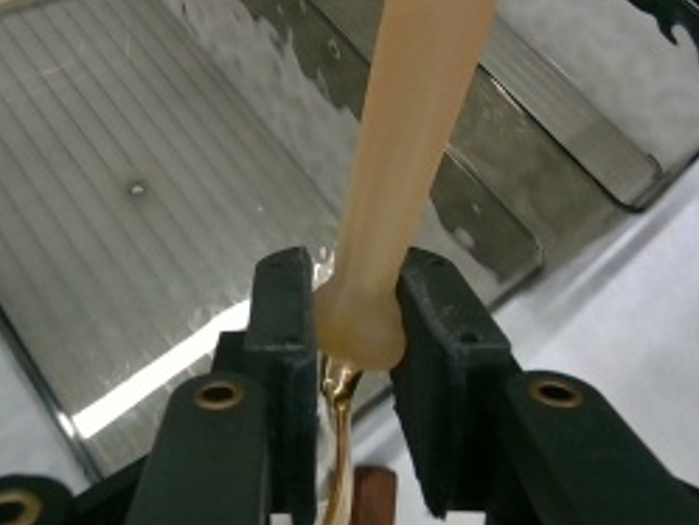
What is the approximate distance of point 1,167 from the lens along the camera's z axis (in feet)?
0.785

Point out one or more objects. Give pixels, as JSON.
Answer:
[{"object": "pale-handled utensil", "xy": [414, 102]}]

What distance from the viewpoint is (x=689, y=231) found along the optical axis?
355 millimetres

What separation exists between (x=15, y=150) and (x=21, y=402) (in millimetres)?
108

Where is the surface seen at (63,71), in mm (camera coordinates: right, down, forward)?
(-133, -89, 272)

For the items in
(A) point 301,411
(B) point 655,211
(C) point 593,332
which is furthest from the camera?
(B) point 655,211

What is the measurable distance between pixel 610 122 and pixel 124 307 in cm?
29.8

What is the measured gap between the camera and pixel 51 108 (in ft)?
0.855

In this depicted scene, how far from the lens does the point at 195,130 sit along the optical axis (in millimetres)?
279

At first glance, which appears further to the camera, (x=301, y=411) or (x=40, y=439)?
(x=40, y=439)

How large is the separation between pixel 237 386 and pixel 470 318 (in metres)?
0.033

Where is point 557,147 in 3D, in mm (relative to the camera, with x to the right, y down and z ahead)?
(78, -44, 238)

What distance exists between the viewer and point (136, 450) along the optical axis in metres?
0.205

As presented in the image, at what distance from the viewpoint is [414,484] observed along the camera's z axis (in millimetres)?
237

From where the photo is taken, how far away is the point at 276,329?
81mm

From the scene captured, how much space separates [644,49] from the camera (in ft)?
1.133

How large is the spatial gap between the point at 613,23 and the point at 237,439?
0.362 metres

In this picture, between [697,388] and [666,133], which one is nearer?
[697,388]
